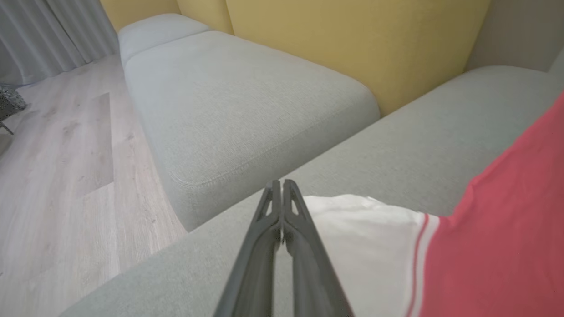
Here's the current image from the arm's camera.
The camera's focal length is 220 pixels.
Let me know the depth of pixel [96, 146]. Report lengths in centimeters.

114.4 centimeters

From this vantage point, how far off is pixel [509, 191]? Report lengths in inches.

9.8 inches

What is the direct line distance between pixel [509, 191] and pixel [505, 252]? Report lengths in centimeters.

8.1 centimeters

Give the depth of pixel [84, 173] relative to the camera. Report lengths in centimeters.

100.7 centimeters

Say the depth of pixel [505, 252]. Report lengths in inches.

8.3 inches

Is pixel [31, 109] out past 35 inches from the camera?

yes

